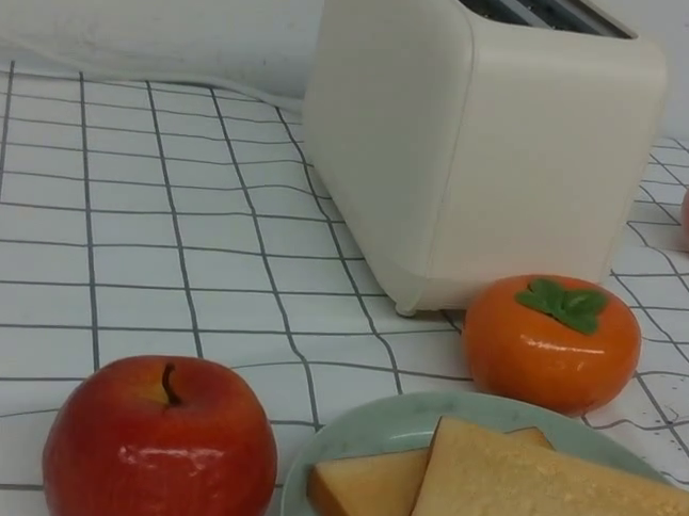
Guess how far the cream bread machine is from the lens. 44.9 cm
Would you mind estimating how wide the orange persimmon is? 8.7 cm
Give me the depth of the pale green plate. 41.1 cm
Could you estimate how far the red apple is from the camera? 30.5 cm
What's the z-distance of the orange persimmon from the camera? 45.1 cm
